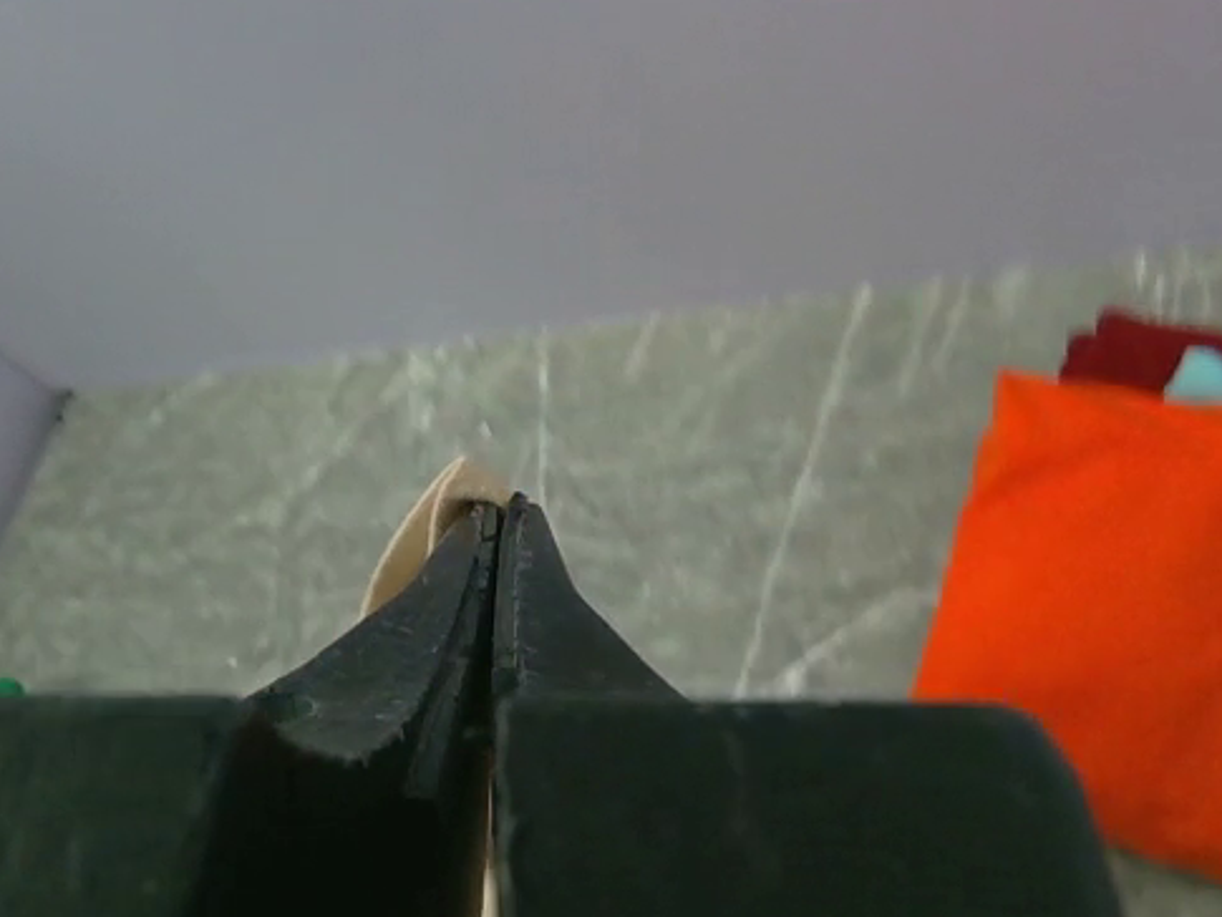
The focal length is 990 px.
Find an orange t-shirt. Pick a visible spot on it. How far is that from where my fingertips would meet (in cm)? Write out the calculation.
Where the fingertips would meet: pixel (505, 525), depth ≈ 14.9 cm
Orange t-shirt: pixel (1132, 600), depth ≈ 42.2 cm
Forward = object depth - fingertip depth = 42.2 - 14.9 = 27.3 cm
Right of the fingertips ≈ 26.0 cm
Down from the fingertips ≈ 6.7 cm
Total distance = √(forward² + right² + down²) = √(27.3² + 26.0² + 6.7²) = 38.3 cm
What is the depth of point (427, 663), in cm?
8.5
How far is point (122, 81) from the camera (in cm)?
63.9
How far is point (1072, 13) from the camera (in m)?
0.48
